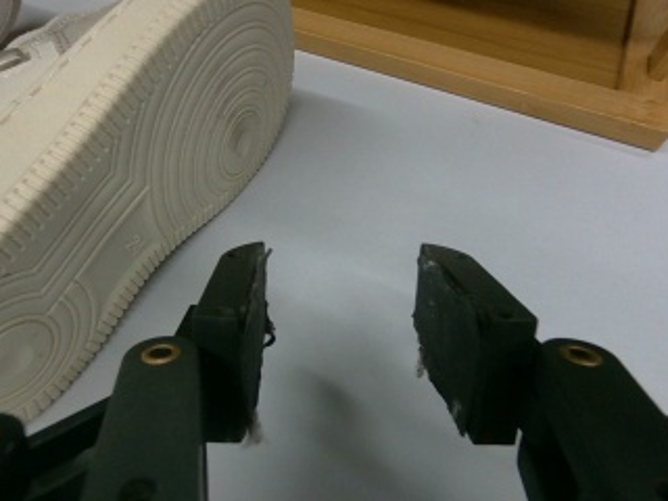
If you measured from the camera, would the spot at pixel <132, 59> or the corner post @ <654, 63> be closer?
spot at pixel <132, 59>
Of the spot at pixel <643, 94> and the spot at pixel <28, 410>, which lies nearer to the camera?
spot at pixel <28, 410>
Ranking the spot at pixel <86, 322> and the spot at pixel <403, 253> by distance from the camera, which comes out farther?
spot at pixel <403, 253>
Compare the spot at pixel <324, 101> with the spot at pixel <92, 157>: which one is closer to the camera?
spot at pixel <92, 157>
